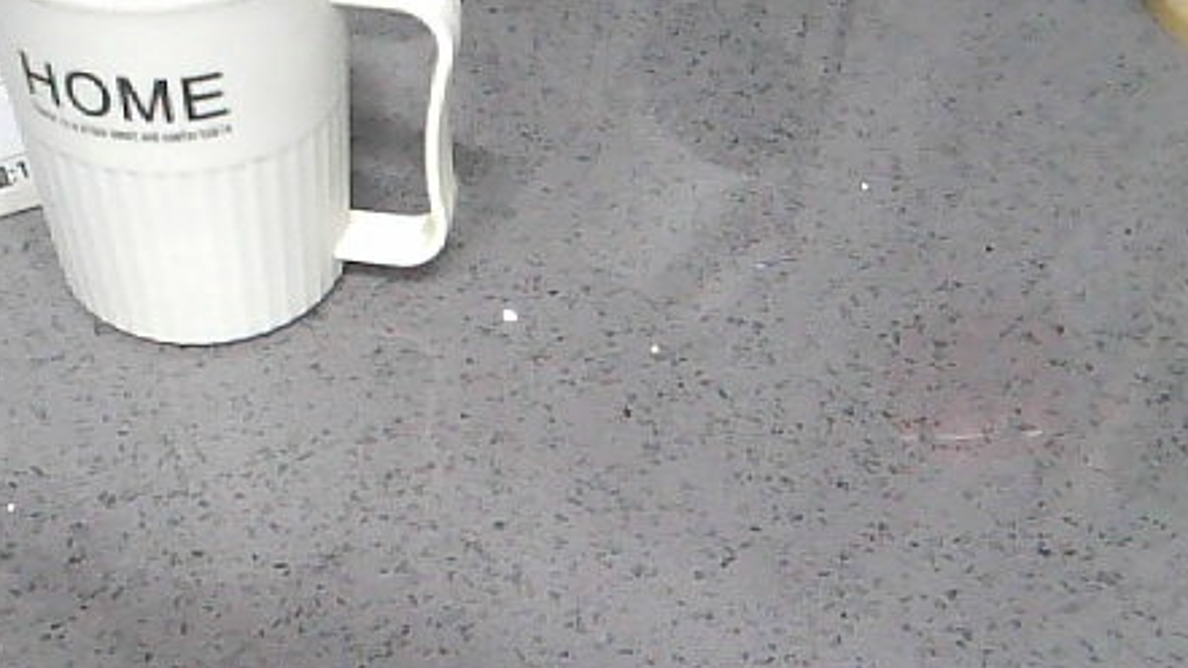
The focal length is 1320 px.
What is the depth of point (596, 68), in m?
0.428
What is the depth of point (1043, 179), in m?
0.398
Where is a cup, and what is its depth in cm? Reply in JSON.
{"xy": [171, 39], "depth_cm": 27.0}
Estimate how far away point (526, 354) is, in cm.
34.0
